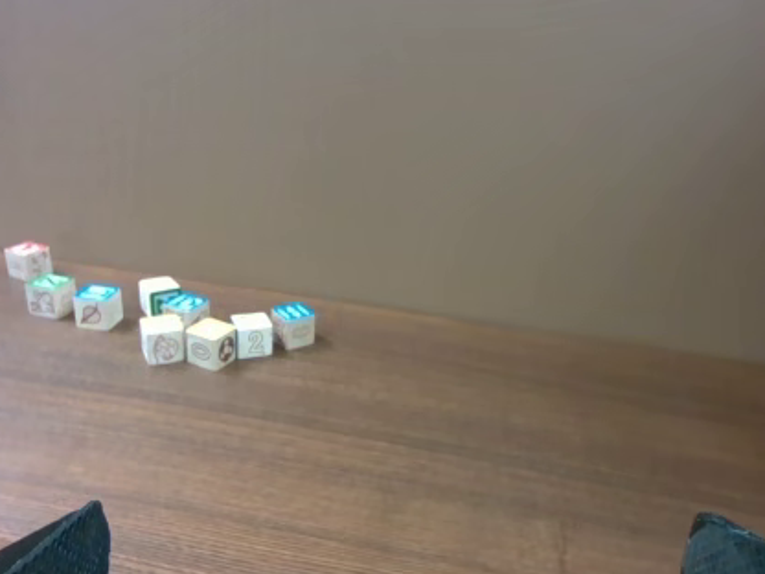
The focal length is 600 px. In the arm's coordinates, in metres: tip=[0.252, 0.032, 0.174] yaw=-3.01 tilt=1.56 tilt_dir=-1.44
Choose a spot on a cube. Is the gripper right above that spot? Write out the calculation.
Cube: pixel (212, 333)
Where the gripper would land: below the picture
Gap right in the picture: about -0.138 m
Gap up in the picture: about 0.362 m
Picture right, in the arm's axes = (cos(yaw), sin(yaw)) = (cos(-3.01), sin(-3.01)) = (-0.991, -0.131)
Picture up, in the arm's axes = (-sin(yaw), cos(yaw)) = (0.131, -0.991)
Move = gap right * picture right + gap up * picture up = -0.138 * (-0.991, -0.131) + 0.362 * (0.131, -0.991) = (0.184, -0.341) m
New position = tip + move = (0.252, 0.032) + (0.184, -0.341) = (0.436, -0.309) m
Length of the move = sqrt(0.184^2 + (-0.341)^2) = 0.387 m
Lined up (within 0.02 m)? 0.387 >= 0.02, so no
